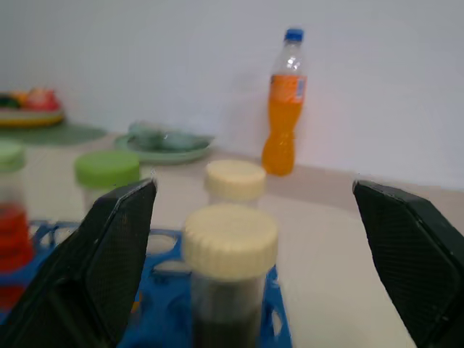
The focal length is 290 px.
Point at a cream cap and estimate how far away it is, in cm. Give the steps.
Pixel: (234, 180)
Edge pixels: (205, 180), (264, 180)
Size in the image = 264 − 205 = 59 px
True size ≈ 3.2 cm
Depth = focal length × true size ÷ size in the image = 290 × 3.2 ÷ 59 = 15.7 cm
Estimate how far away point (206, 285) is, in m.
0.096
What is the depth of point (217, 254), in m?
0.086
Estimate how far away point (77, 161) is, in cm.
14.5
